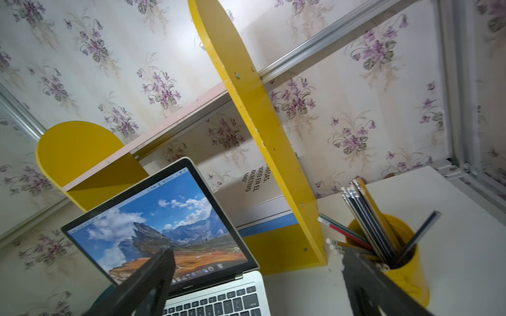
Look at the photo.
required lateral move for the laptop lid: left
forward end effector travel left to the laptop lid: 6 inches
